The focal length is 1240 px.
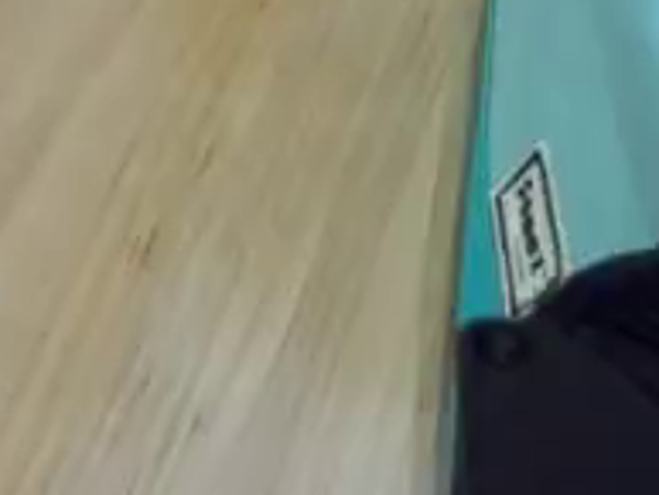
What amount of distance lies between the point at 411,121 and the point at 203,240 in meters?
0.066

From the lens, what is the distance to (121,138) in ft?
1.093

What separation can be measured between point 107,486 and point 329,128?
0.364 feet

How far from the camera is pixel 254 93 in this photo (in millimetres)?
341

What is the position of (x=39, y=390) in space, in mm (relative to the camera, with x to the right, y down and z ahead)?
(-65, 32, 293)

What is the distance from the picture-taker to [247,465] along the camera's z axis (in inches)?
11.09

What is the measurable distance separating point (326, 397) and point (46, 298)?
7.2 centimetres

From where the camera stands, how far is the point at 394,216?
31.8 cm

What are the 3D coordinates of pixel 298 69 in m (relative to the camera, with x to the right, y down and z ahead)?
(-0.008, -0.050, 0.346)

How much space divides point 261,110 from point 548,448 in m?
0.225

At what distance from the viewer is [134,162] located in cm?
32.9

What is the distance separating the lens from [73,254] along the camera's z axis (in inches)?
12.35

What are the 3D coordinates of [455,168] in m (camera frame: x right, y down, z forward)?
(0.034, -0.021, 0.326)

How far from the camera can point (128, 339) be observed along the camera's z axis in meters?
0.300

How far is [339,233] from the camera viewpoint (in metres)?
0.316

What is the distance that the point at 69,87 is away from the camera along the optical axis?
34.3 cm
